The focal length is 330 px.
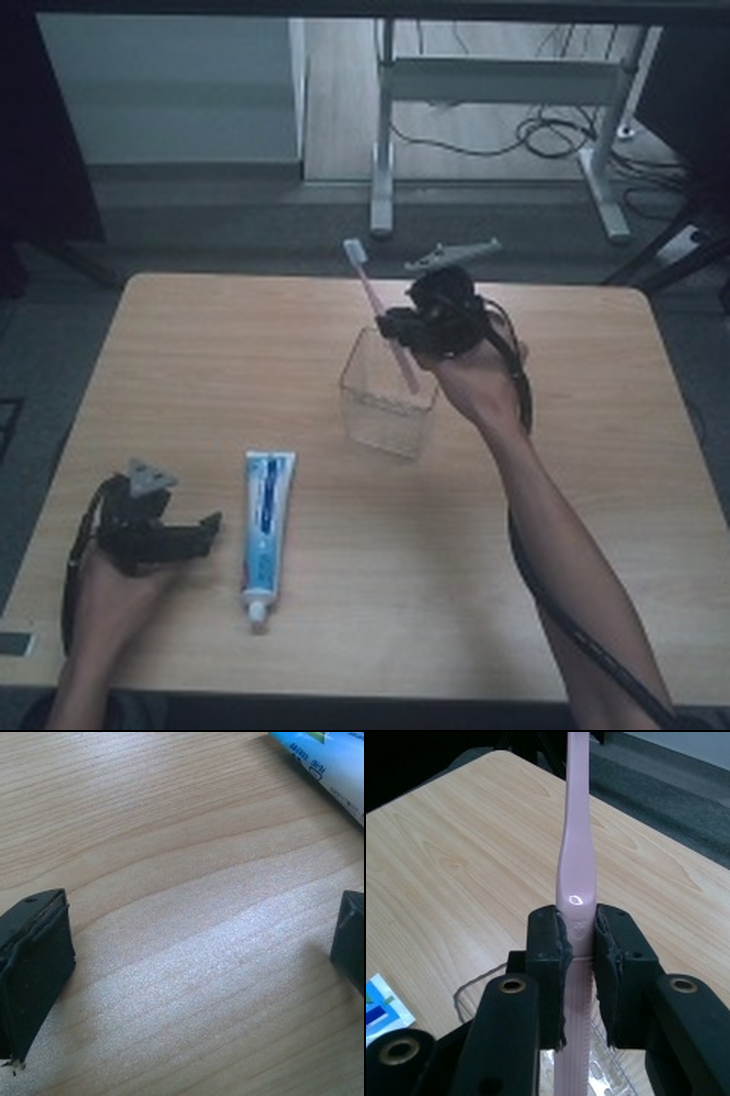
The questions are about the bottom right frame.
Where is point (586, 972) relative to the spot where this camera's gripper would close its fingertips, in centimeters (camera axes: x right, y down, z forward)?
(0.3, 1.1, -1.1)

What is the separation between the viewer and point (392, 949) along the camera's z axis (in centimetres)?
31.0

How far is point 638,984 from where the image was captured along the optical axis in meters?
0.077

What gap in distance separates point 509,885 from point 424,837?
0.137 meters

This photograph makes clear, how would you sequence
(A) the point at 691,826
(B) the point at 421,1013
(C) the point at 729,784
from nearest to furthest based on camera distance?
(B) the point at 421,1013 < (A) the point at 691,826 < (C) the point at 729,784

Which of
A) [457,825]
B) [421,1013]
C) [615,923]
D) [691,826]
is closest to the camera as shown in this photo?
[615,923]

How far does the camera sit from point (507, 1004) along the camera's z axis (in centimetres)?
6.5

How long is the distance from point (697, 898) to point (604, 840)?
0.122 m

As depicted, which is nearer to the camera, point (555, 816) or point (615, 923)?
point (615, 923)

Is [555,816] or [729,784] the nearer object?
[555,816]

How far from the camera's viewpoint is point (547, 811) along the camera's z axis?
0.419 meters

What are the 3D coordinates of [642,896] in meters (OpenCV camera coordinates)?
(0.096, -0.018, 0.336)

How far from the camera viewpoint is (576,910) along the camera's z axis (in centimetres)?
9.6

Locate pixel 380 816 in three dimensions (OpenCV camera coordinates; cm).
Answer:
(-21.9, -12.8, 42.8)

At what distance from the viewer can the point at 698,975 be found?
0.284 metres

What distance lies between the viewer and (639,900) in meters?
0.332

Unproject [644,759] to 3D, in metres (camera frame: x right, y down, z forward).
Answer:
(0.463, -0.740, 1.577)

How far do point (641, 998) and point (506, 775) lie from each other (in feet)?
1.499

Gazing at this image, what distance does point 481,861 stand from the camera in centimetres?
37.2

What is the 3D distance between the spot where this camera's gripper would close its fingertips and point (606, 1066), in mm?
173

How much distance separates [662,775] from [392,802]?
137.3 cm

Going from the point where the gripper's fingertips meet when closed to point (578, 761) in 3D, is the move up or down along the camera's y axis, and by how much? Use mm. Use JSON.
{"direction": "up", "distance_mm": 62}

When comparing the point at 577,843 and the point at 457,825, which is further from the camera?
the point at 457,825

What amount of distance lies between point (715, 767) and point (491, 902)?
58.08 inches

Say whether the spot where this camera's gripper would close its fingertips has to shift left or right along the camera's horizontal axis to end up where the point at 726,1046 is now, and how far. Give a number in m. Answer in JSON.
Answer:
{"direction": "right", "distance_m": 0.020}

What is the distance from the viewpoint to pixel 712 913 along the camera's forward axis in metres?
0.321

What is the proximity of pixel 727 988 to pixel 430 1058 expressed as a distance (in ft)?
0.925
